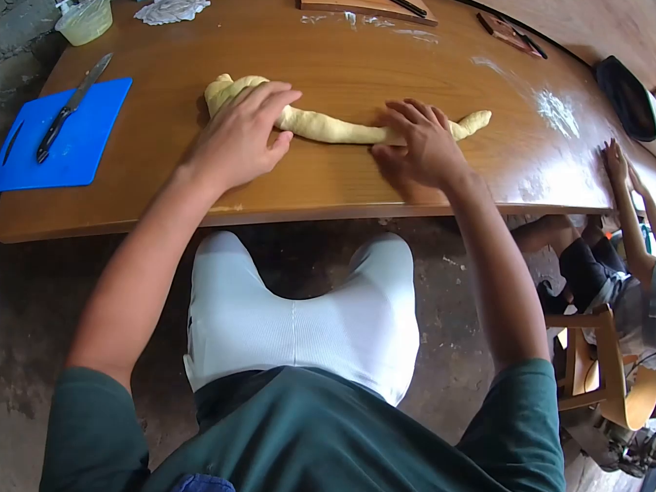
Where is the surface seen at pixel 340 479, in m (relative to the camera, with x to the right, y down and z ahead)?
(0.017, 0.192, 0.192)

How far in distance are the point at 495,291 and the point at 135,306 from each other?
40.3 cm

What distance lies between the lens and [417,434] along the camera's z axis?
0.287 m

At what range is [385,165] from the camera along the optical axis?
41.5 cm

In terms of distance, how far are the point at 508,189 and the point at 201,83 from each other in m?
0.593

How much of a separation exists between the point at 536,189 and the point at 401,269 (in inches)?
13.86

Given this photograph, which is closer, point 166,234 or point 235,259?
point 166,234

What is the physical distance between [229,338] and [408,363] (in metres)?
0.369

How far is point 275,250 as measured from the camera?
1.111 m

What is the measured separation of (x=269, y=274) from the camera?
43.26 inches

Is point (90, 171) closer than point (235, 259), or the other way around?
point (90, 171)

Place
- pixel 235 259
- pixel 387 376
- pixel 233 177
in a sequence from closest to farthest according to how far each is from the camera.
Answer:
1. pixel 233 177
2. pixel 387 376
3. pixel 235 259

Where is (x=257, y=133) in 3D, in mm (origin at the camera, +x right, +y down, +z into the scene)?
(-74, -121, 300)

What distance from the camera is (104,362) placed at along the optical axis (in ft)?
0.719

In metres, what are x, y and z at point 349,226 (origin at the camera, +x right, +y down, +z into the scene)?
(0.090, -0.081, 1.229)

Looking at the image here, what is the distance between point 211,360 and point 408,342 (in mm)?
409

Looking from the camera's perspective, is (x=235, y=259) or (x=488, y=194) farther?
(x=235, y=259)

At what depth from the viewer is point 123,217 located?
0.347 meters

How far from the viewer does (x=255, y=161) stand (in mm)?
313

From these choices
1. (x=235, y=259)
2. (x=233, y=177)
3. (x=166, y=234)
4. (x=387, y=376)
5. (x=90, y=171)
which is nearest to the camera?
(x=166, y=234)

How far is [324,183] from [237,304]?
31.0cm

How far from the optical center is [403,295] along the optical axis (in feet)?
2.069

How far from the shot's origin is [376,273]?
0.637m
